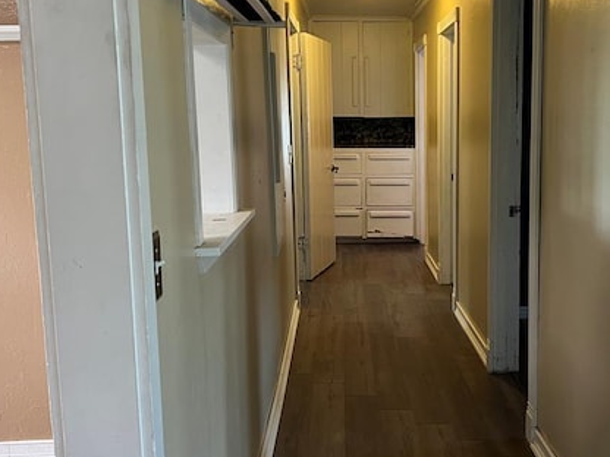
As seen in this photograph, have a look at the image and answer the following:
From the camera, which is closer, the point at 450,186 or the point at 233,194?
the point at 233,194

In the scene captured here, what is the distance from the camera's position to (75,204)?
942 mm

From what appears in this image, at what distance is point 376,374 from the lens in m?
3.29

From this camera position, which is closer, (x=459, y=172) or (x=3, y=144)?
(x=3, y=144)

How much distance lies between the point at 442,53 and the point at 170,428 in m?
3.97

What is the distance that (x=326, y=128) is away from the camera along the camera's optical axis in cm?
545

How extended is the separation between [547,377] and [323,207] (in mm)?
3214

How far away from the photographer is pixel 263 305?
8.46 feet

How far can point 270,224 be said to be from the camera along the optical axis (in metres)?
2.82

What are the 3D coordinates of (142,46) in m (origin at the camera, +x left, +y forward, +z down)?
(0.28, 1.06, -0.32)

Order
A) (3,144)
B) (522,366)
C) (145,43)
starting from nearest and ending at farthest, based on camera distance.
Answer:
(145,43), (3,144), (522,366)

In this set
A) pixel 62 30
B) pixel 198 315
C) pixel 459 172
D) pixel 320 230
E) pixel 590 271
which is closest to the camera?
pixel 62 30

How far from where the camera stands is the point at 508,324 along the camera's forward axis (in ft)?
10.4

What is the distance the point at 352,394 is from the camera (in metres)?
3.06

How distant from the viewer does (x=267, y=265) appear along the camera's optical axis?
8.96ft

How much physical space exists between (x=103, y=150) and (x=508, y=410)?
2478mm

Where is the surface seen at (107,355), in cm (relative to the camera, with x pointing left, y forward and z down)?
(30, 98, 20)

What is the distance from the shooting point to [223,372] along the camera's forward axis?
1757mm

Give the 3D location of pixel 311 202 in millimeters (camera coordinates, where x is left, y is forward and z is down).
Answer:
(-60, 4927, -213)

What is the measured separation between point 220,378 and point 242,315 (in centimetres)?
40

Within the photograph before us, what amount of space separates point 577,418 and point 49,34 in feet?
6.41

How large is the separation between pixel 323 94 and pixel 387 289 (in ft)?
6.00

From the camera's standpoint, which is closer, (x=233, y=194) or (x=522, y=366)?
(x=233, y=194)
